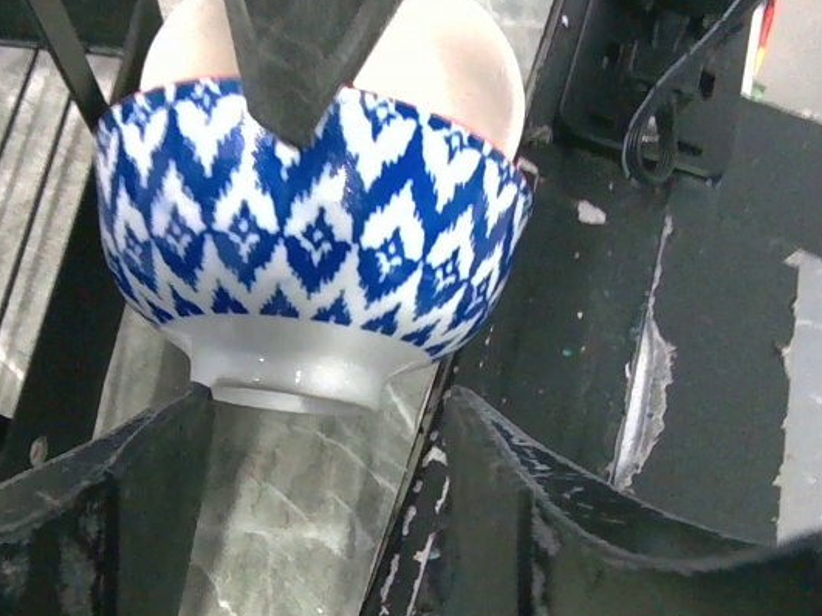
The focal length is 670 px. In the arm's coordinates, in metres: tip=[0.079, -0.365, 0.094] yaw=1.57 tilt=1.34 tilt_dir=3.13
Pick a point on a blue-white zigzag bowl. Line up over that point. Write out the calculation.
Blue-white zigzag bowl: at (308, 262)
Where the gripper would land: (326, 395)
Offset right in the image ≈ -0.005 m
Offset up in the image ≈ 0.020 m
Image right, in the arm's axes = (cos(yaw), sin(yaw)) = (cos(1.57), sin(1.57)) = (0.001, 1.000)
Image up, in the arm's axes = (-sin(yaw), cos(yaw)) = (-1.000, 0.001)
Move = offset right × image right + offset up × image up = -0.005 × (0.001, 1.000) + 0.020 × (-1.000, 0.001) = (-0.020, -0.005) m
Target = tip + move = (0.079, -0.365) + (-0.020, -0.005) = (0.059, -0.370) m
Length of the move = √((-0.020)² + (-0.005)²) = 0.021 m
Lined up before moving (within 0.02 m)? 0.021 ≥ 0.02, so no
